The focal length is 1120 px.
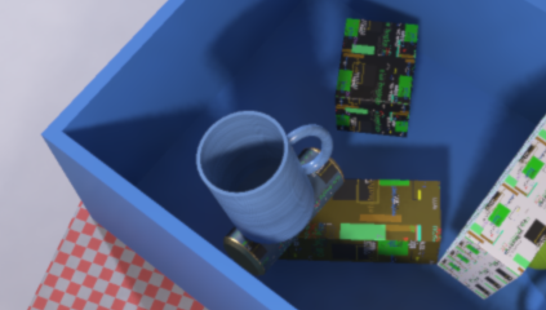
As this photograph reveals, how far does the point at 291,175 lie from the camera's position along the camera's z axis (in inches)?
39.28

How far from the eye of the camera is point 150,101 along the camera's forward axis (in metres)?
1.16

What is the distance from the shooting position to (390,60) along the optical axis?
120.3 centimetres

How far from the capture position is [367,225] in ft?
3.74

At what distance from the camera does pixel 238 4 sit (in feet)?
3.94

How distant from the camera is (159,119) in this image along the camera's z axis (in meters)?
1.21
